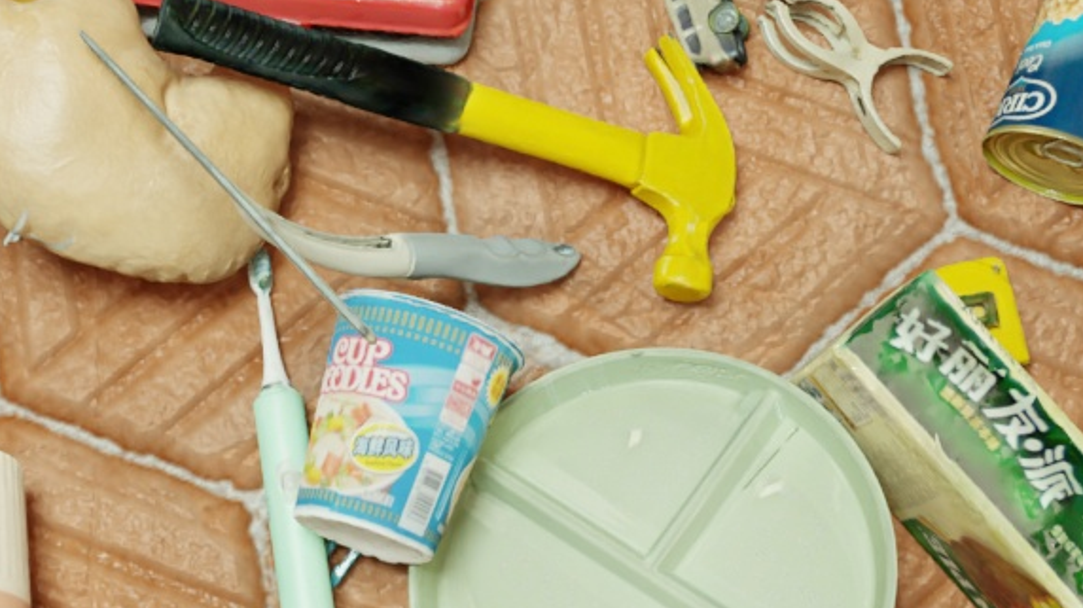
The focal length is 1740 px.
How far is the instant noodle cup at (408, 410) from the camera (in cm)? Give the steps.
Edge pixels: (440, 304), (357, 551)
Real size ≈ 12.5 cm
Size in the image = sqrt((440 - 357)^2 + (551 - 304)^2) = 261 px
Depth = focal length * real size / size in the image = 1740 * 12.5 / 261 = 83.3 cm
